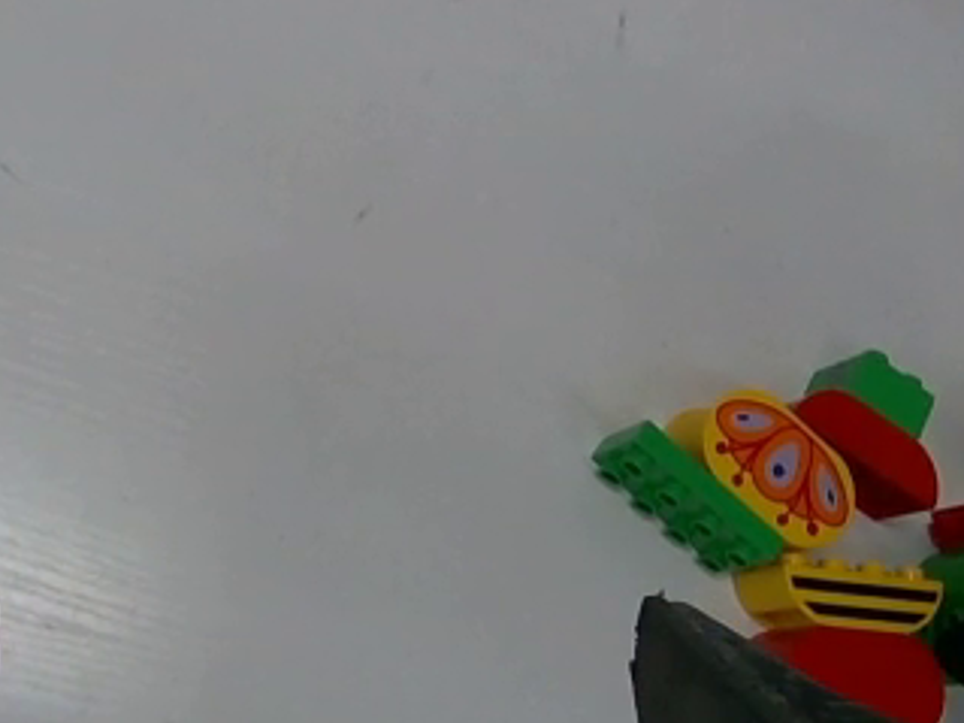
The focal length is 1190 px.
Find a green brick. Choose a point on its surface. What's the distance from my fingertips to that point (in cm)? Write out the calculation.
Where the fingertips would meet: pixel (305, 619), depth ≈ 14.9 cm
Green brick: pixel (666, 482), depth ≈ 39.1 cm
Ahead = object depth − fingertip depth = 39.1 − 14.9 = 24.2 cm
Right of the fingertips ≈ 10.9 cm
Down from the fingertips ≈ -1.8 cm
Total distance = √(ahead² + right² + down²) = √(24.2² + 10.9² + (-1.8)²) = 26.6 cm
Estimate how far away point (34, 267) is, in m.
0.373
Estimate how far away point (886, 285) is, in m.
0.460
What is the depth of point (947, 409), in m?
0.458
